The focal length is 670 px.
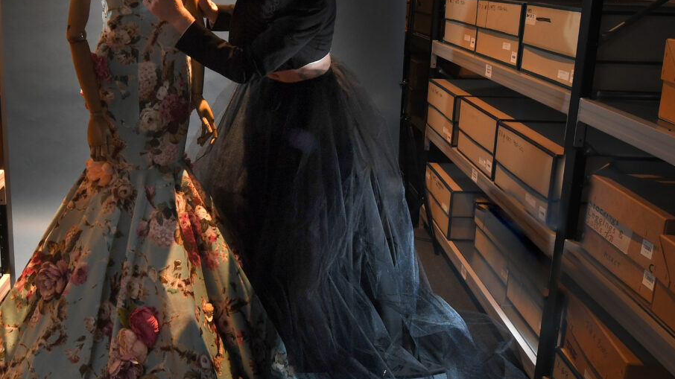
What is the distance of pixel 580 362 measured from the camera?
2.25m

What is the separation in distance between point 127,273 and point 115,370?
265mm

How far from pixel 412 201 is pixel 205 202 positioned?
1.62 meters

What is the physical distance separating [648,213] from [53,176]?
2.89 meters

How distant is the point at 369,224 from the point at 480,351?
62cm

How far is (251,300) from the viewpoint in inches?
85.2

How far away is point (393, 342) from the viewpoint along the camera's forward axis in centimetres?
237

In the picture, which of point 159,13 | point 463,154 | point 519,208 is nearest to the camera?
point 159,13

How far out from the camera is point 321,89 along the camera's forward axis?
2177 millimetres

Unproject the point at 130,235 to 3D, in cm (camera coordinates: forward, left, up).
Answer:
(195, 61, -14)

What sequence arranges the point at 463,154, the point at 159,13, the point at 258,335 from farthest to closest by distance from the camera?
1. the point at 463,154
2. the point at 258,335
3. the point at 159,13

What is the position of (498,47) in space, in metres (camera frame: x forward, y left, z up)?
(2.76, -0.62, 0.57)

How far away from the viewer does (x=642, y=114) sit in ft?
6.41

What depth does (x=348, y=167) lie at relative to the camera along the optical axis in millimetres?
2242

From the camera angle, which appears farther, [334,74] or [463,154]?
[463,154]

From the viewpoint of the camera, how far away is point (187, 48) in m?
1.79

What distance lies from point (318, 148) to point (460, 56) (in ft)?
3.92

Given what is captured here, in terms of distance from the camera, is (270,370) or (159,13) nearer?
(159,13)

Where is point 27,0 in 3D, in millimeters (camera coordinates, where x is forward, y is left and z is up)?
(3277, 1632, 992)

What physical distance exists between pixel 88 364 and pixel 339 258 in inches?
32.8

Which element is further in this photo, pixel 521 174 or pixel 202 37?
pixel 521 174

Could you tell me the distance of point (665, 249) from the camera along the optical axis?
72.7 inches

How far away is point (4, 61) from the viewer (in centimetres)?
242
